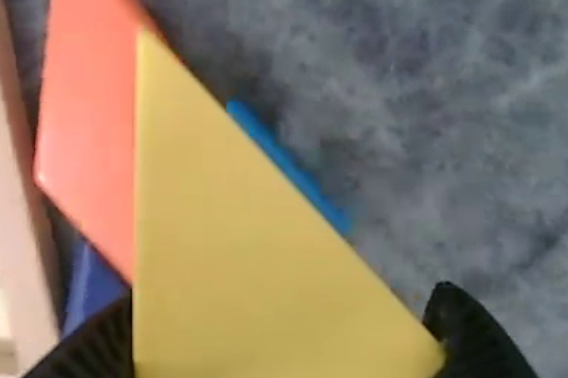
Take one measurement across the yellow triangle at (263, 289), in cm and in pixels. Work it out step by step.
True size ≈ 4.0 cm
Opposite edges: (135, 289), (386, 289)
Apparent size = 386 - 135 = 251 px
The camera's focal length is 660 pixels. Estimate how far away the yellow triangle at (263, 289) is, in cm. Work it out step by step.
Depth = focal length * true size / apparent size = 660 * 4.0 / 251 = 10.5 cm
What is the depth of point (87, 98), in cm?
11.8
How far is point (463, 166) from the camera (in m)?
0.132
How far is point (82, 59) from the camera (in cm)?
11.4
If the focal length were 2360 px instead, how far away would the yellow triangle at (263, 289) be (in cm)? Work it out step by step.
Depth = focal length * true size / apparent size = 2360 * 4.0 / 251 = 37.6 cm
